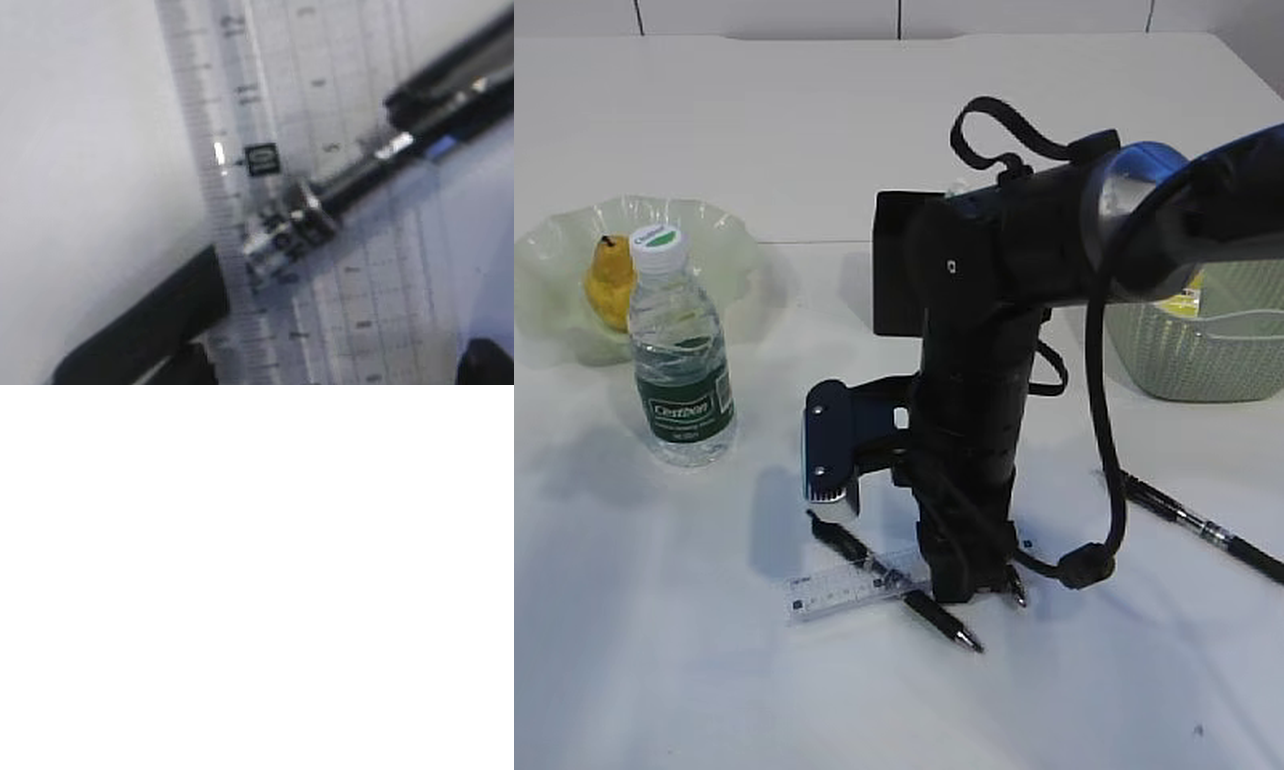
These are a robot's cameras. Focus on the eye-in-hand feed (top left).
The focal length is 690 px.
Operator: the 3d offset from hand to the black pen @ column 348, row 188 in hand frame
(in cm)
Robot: 0 centimeters to the right, 3 centimeters up, 0 centimeters forward
